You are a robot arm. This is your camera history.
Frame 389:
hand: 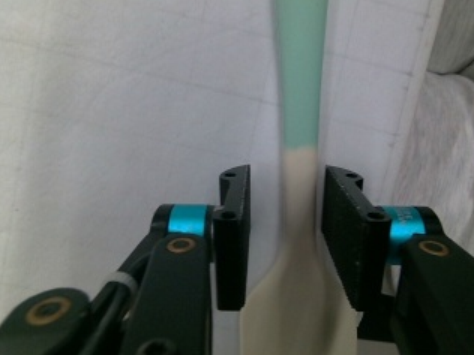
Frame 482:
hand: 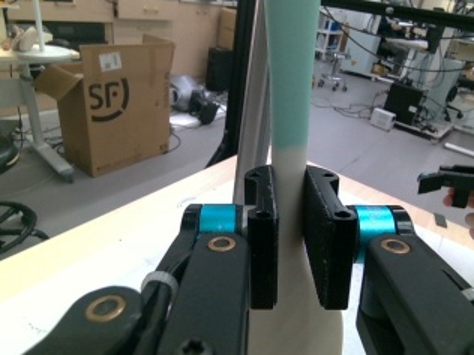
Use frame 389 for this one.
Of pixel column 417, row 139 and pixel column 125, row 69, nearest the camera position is pixel column 125, row 69.
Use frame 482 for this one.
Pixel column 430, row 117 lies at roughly 3.188 metres from the camera.
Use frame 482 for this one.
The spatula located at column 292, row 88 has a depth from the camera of 0.084 metres.
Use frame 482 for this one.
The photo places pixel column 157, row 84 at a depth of 1.825 metres.
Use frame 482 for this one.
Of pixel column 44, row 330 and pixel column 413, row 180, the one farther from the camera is pixel column 413, row 180.
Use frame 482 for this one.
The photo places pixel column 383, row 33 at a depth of 4.418 metres.
